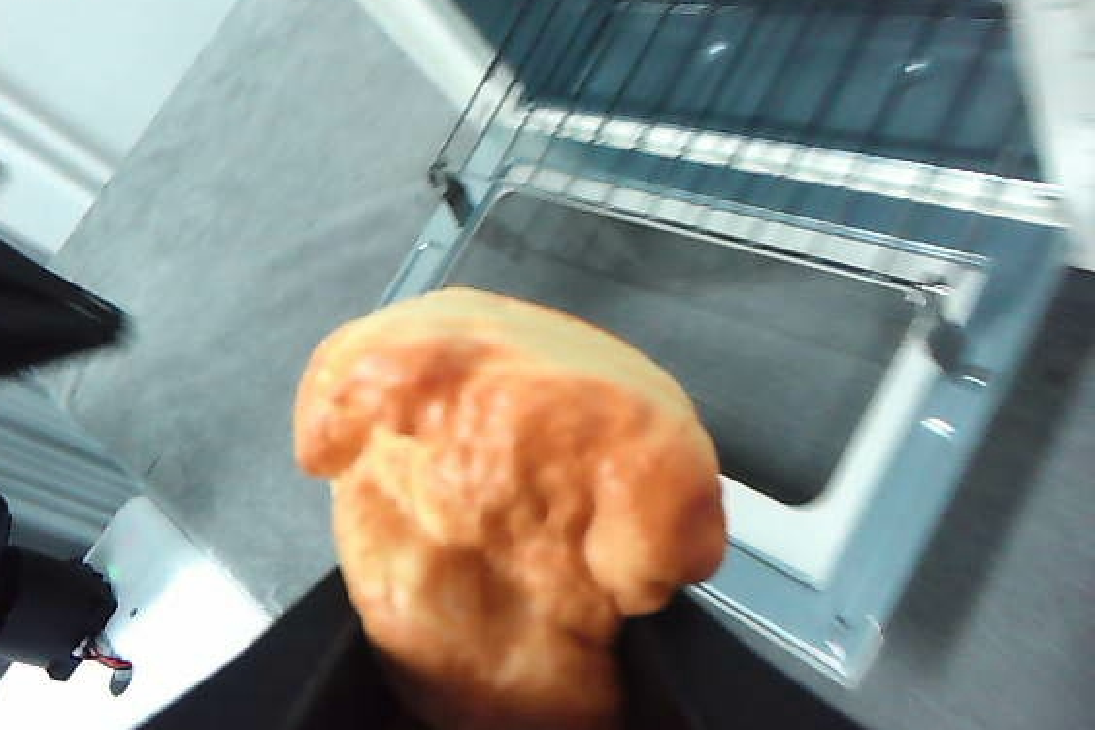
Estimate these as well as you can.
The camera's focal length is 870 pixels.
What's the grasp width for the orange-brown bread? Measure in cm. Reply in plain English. 4.0 cm or so.
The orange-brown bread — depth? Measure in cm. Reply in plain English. Looks like 8.4 cm.
